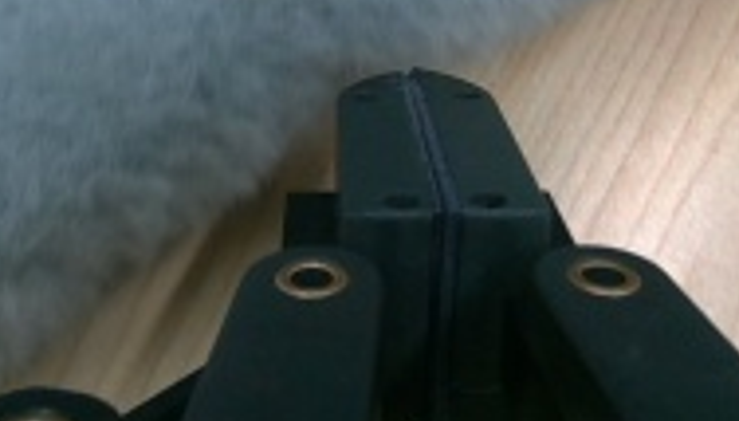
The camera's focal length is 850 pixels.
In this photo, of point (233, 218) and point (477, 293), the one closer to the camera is point (477, 293).
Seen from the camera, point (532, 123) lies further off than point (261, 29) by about 32 millimetres.
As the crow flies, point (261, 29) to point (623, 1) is 71 millimetres.
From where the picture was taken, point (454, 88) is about 108 millimetres away.
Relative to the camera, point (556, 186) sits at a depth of 128 millimetres.
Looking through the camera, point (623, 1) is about 142 millimetres away.
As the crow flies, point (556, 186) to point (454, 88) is 29 millimetres.
